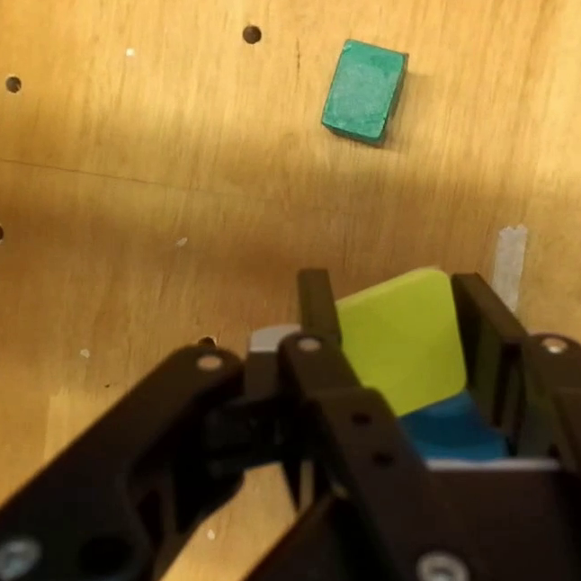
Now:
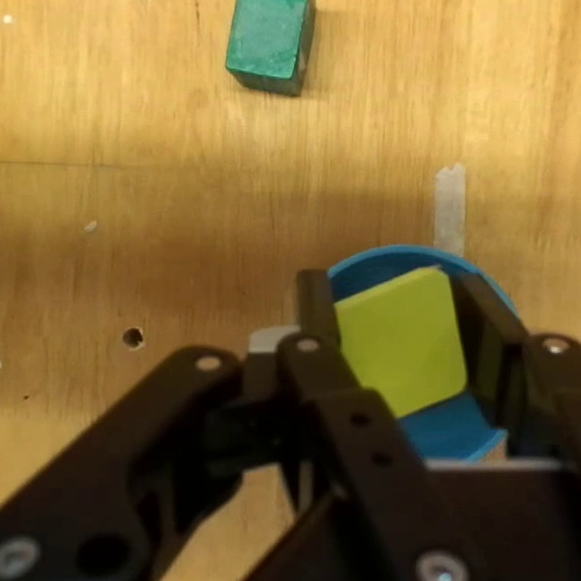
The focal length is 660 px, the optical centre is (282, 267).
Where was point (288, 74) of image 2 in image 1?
[376, 134]
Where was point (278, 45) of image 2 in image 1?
[370, 108]
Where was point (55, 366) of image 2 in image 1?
[136, 362]
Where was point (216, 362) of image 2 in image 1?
on the gripper
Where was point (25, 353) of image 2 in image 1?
[111, 347]
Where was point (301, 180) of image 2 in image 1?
[375, 223]
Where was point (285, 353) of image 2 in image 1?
on the gripper
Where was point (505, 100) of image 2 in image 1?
[572, 171]
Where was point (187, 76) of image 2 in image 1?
[282, 119]
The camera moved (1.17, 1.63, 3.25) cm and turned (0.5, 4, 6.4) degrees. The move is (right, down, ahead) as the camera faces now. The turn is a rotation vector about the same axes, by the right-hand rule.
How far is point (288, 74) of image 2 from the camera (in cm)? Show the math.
Match in image 1: (376, 134)
Lens distortion: small
Corrected for the turn = (376, 134) rotated by (-0.5, -4, -6.4) degrees = (314, 134)
Shift in y = 134 − 74 = 60 px
Pixels from centre = 134 − 267 = -133 px
Depth = (focal length × move down − pixels from centre × move ahead) ÷ shift = (660 × 1.63 − (-133) × 3.25) ÷ 60 = (1075.8 − (-432.25)) ÷ 60 = 1508.05 ÷ 60 = 25.1 cm
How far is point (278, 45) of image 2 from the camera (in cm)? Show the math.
Match in image 1: (370, 108)
Lens distortion: small
Corrected for the turn = (370, 108) rotated by (-0.5, -4, -6.4) degrees = (306, 109)
Shift in y = 109 − 45 = 64 px
Pixels from centre = 109 − 267 = -158 px
Depth = (focal length × move down − pixels from centre × move ahead) ÷ shift = (660 × 1.63 − (-158) × 3.25) ÷ 64 = (1075.8 − (-513.5)) ÷ 64 = 1589.3 ÷ 64 = 24.8 cm
